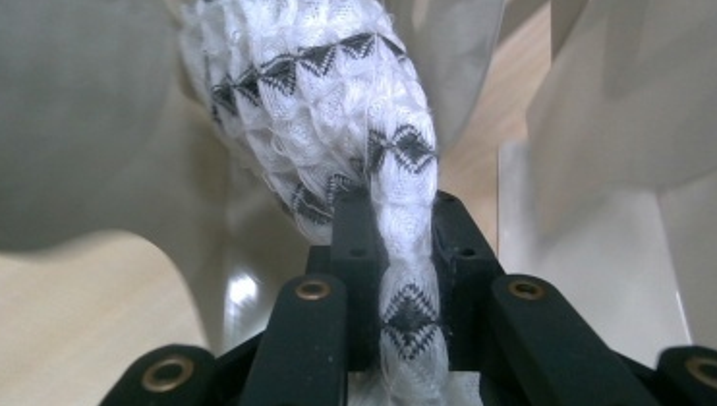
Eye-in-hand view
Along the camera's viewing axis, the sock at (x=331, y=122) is 9.6 centimeters out.
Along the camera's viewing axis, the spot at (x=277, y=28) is 9.8 centimeters out.
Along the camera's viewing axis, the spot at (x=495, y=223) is 20.5 centimeters out.
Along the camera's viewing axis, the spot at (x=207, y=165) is 19.9 centimeters out.
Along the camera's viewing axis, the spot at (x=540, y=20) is 17.4 centimeters out.
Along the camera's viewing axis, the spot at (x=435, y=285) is 8.3 centimeters out.
